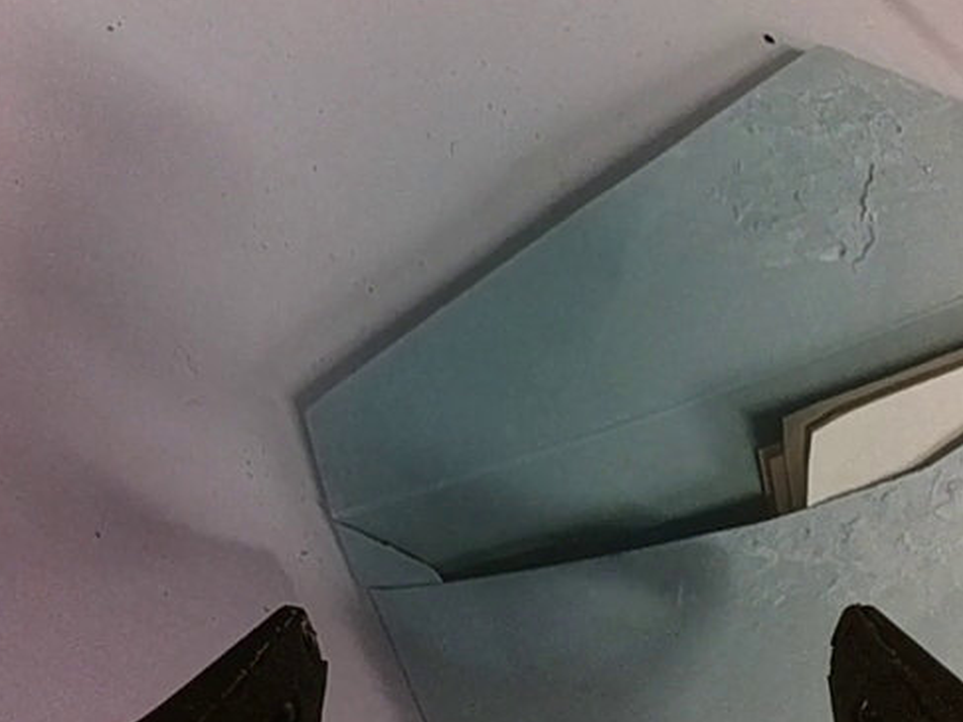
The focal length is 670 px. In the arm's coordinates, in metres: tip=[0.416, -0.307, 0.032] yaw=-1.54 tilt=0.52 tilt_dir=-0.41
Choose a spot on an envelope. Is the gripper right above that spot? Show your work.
Envelope: at (608, 622)
Spot straight below the gripper: (550, 592)
Gap right in the image: about 0.012 m
Gap up in the image: about -0.007 m
Image right, in the arm's axes = (cos(yaw), sin(yaw)) = (cos(-1.54), sin(-1.54)) = (0.031, -1.000)
Image up, in the arm's axes = (-sin(yaw), cos(yaw)) = (1.000, 0.031)
Move = gap right * image right + gap up * image up = 0.012 * (0.031, -1.000) + (-0.007) * (1.000, 0.031) = (-0.007, -0.012) m
Target = tip + move = (0.416, -0.307) + (-0.007, -0.012) = (0.409, -0.319) m
Distance to move = sqrt((-0.007)^2 + (-0.012)^2) = 0.014 m
Lined up (within 0.02 m)? 0.014 < 0.02, so yes
